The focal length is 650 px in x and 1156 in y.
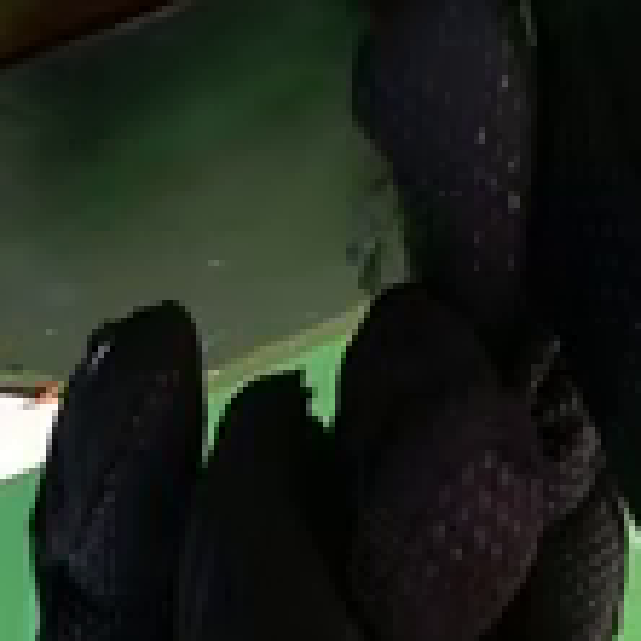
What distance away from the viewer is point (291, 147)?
0.116 m

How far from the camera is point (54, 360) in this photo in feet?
0.592

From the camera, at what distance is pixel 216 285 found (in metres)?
0.177

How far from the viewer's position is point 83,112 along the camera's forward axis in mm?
81

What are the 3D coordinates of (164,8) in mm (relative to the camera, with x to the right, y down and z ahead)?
(-16, -18, 70)

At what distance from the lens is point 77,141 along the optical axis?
8.7 cm

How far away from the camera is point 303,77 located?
95mm

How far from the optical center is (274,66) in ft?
0.293

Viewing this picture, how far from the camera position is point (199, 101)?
90 mm

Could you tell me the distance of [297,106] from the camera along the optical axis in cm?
10.3
